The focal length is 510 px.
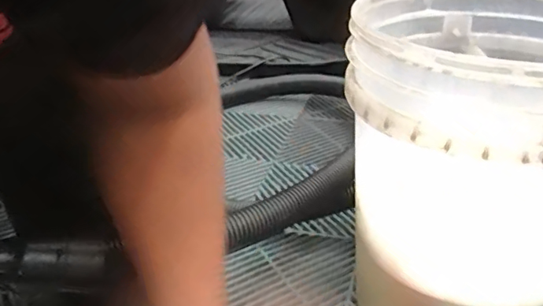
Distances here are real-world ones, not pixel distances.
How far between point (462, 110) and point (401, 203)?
0.487ft

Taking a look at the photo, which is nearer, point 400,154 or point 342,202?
point 400,154

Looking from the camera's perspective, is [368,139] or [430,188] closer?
[430,188]

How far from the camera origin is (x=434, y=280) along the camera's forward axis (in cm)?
48.9

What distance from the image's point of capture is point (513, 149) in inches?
14.92

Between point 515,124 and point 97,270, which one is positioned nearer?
point 515,124

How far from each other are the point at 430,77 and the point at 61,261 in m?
0.363

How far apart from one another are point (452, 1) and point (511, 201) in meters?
0.299

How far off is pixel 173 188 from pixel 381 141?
23.0 cm

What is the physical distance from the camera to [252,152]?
1043 mm

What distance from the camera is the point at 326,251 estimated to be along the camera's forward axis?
2.513 ft

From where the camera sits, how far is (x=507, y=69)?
1.170 ft

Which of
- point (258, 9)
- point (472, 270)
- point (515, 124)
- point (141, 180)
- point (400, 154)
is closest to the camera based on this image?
point (515, 124)

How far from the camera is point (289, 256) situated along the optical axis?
762mm

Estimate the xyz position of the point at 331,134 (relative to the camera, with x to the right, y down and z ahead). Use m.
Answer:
(0.128, -0.039, 1.076)

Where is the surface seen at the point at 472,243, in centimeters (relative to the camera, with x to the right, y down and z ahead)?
(18.5, 8.3, 45.3)

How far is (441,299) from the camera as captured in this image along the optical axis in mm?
488

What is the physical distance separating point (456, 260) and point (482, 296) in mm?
44

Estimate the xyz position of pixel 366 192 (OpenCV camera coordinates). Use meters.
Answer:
(0.105, 0.043, 0.554)

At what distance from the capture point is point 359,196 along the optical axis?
564 mm

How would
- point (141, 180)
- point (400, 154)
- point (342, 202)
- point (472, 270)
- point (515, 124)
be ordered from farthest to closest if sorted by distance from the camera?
point (342, 202), point (400, 154), point (472, 270), point (141, 180), point (515, 124)

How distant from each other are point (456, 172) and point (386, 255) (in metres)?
0.129

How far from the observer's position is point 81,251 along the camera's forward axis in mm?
502
